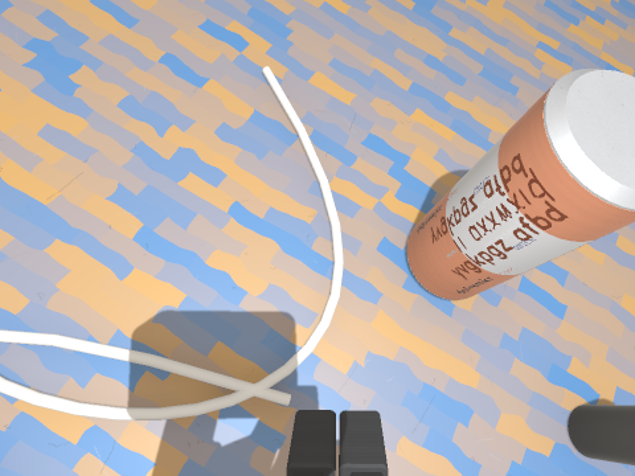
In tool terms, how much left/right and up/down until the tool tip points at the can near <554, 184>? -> 6.8 cm right, 6.0 cm up.
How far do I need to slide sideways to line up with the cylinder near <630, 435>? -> 13.3 cm right.
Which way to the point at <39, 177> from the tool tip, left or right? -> Left.
